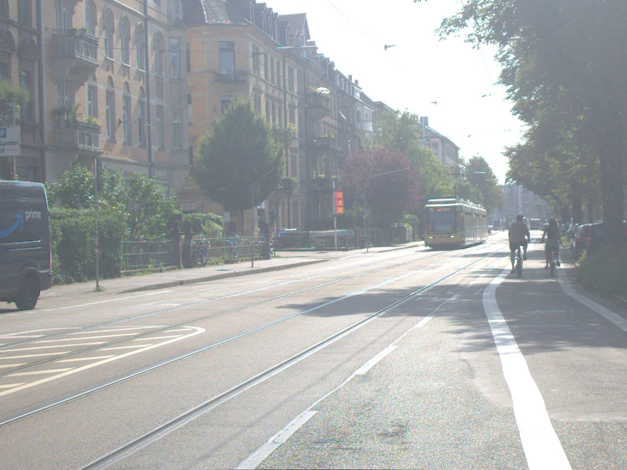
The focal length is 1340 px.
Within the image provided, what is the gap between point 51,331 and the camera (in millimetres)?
20397

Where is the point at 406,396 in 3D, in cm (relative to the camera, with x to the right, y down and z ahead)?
(79, 136, 1143)

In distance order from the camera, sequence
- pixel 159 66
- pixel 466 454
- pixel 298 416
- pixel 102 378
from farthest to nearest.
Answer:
1. pixel 159 66
2. pixel 102 378
3. pixel 298 416
4. pixel 466 454

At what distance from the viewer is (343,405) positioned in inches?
431

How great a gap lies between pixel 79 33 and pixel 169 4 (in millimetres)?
15696

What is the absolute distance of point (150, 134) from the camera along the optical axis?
6704cm

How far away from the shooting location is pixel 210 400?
11.7 meters

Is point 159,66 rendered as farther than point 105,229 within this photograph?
Yes

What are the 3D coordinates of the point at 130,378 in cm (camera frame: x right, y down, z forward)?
(-187, 146, 1376)

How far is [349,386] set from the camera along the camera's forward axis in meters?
12.2

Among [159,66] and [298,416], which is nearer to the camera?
[298,416]

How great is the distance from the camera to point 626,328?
59.4 feet

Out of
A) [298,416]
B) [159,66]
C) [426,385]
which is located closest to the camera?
[298,416]

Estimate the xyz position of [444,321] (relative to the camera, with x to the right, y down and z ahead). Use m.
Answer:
(1.96, 1.28, 20.09)

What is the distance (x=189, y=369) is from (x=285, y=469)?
20.3 ft

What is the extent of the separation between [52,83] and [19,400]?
143 feet

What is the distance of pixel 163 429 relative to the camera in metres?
10.2

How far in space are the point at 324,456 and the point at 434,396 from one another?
9.58 feet

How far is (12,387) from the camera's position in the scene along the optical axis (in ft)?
42.7

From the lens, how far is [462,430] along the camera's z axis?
9.59 m

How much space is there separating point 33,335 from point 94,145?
1441 inches

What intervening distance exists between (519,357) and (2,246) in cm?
1472

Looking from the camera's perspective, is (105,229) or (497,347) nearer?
(497,347)
